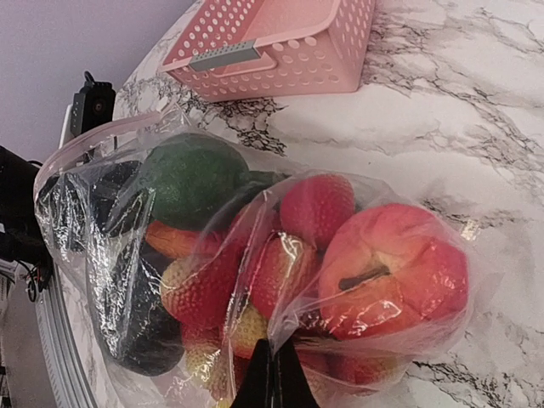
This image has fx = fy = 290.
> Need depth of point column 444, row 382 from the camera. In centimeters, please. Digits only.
12.8
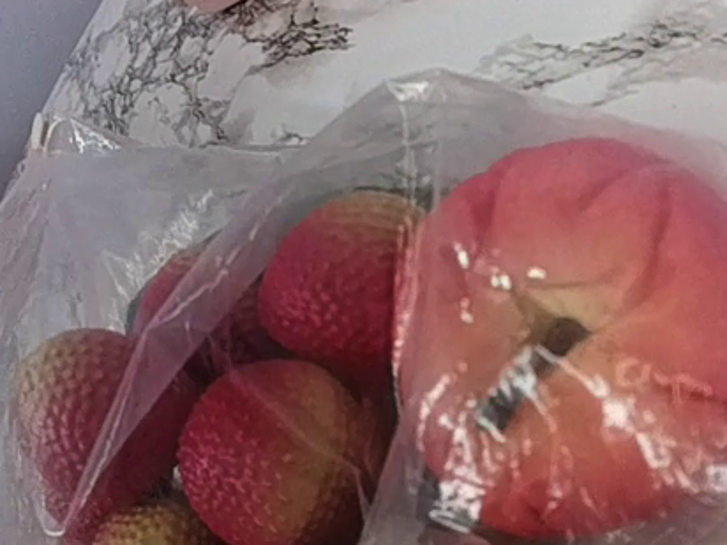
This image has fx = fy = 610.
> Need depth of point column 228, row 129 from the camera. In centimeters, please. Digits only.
28.2
